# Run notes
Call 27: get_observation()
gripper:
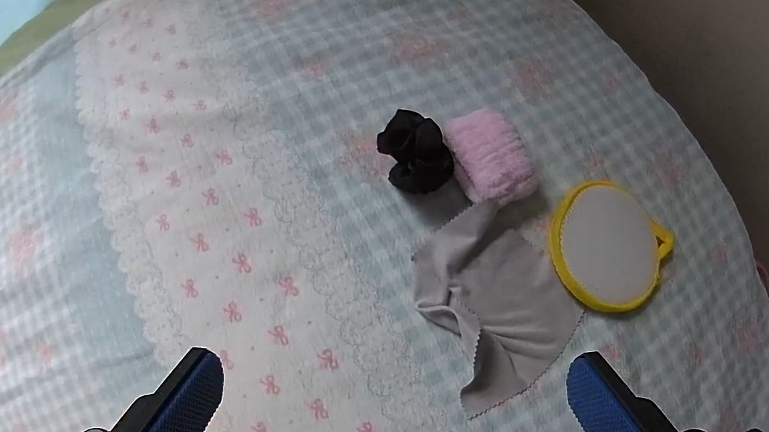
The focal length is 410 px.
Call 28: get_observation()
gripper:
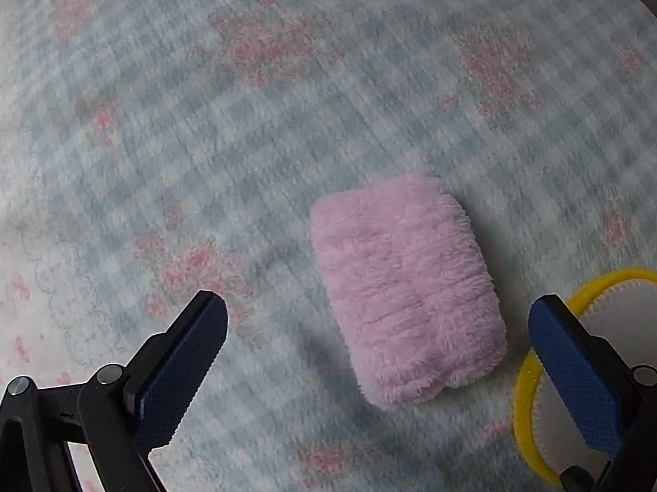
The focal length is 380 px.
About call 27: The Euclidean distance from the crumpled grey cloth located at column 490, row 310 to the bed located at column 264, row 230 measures 7.2 in.
